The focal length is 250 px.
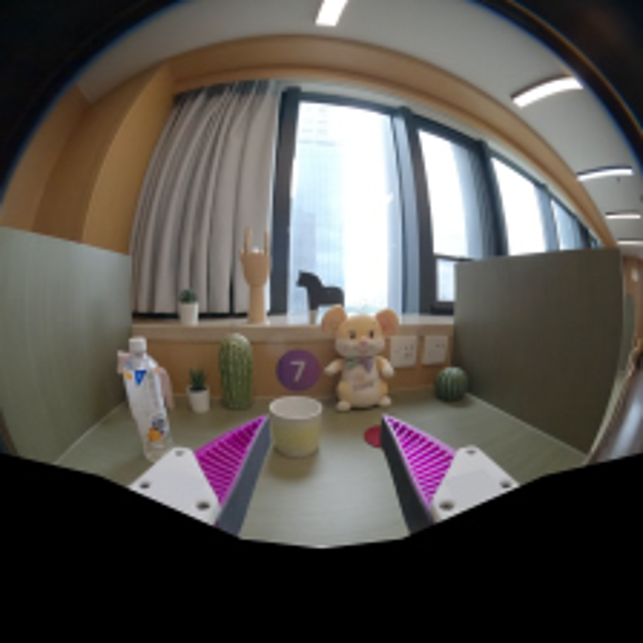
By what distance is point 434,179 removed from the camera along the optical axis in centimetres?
128.7

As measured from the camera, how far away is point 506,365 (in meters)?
0.50

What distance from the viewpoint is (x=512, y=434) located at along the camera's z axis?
376mm

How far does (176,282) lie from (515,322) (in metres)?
1.09

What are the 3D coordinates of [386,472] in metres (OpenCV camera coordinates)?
(0.104, 0.248, 0.347)

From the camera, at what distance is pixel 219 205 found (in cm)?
85.1

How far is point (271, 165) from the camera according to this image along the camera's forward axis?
37.11 inches

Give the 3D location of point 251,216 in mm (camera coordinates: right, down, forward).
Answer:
(-285, -416, 919)

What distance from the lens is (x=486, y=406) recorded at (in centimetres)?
54.2

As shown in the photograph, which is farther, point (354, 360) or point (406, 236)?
point (406, 236)

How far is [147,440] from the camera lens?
0.29 meters

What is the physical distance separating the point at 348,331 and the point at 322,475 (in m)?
0.34

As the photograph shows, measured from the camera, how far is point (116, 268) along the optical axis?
477 mm

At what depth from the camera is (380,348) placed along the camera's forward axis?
0.59 m

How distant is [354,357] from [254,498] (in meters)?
0.40

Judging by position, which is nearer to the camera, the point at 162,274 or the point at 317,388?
the point at 317,388

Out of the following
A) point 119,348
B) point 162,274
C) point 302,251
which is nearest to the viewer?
point 119,348

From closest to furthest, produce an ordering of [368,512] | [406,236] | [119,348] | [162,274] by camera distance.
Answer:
[368,512] → [119,348] → [162,274] → [406,236]

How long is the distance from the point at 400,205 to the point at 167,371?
56.23 inches

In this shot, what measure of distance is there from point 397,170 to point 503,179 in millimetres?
1133

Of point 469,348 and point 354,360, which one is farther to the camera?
point 469,348

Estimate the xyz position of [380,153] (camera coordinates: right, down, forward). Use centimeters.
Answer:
(36.1, -104.0, 128.0)

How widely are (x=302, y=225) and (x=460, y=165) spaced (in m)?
1.27
